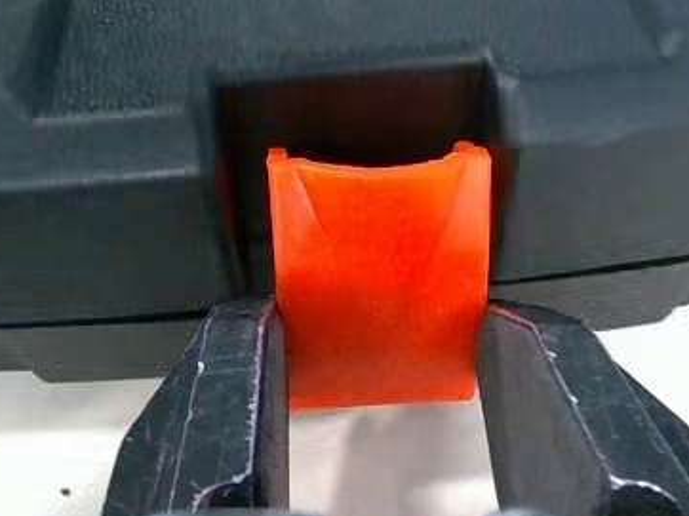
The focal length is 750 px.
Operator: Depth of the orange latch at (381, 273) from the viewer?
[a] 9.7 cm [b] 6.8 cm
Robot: a
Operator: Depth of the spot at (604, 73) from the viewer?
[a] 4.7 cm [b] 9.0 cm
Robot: b
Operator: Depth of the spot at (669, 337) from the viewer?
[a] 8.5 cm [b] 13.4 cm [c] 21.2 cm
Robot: b
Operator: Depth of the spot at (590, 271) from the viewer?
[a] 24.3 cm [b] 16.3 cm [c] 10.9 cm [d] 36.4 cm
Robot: c
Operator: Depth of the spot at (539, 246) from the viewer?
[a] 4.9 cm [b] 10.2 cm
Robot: b
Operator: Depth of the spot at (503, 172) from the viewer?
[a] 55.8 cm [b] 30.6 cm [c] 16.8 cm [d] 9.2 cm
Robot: d
